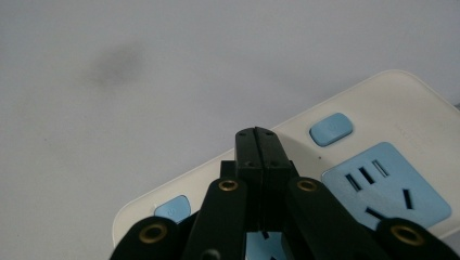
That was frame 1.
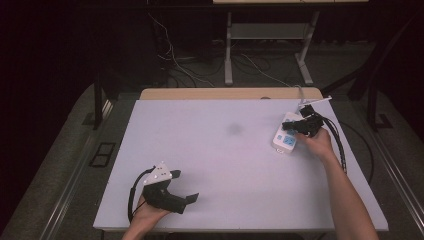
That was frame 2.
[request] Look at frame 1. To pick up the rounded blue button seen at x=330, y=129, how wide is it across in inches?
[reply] I'd say 0.4in.
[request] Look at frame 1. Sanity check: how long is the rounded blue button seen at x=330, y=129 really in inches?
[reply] It's about 0.8in long.
